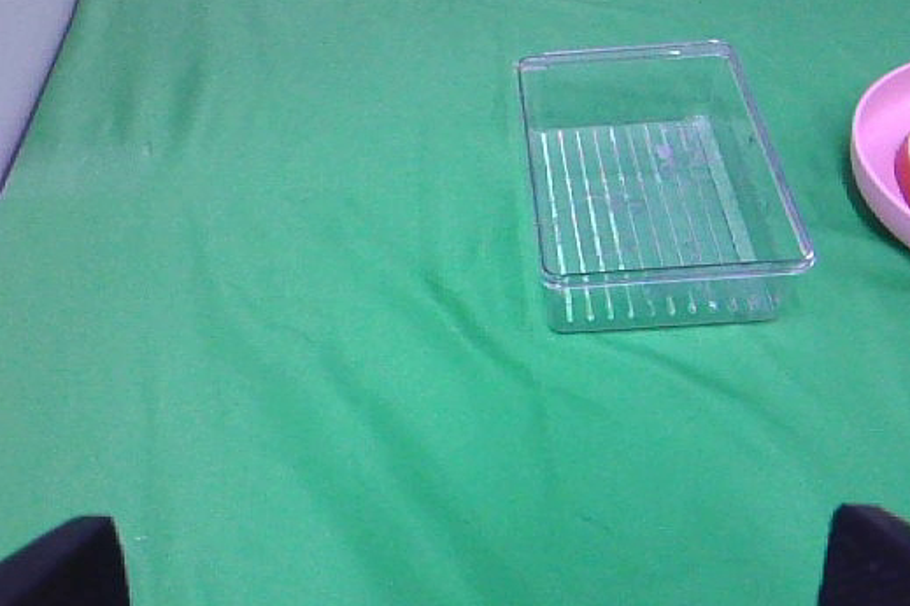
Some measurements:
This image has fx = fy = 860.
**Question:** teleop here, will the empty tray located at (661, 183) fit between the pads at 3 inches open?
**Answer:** No.

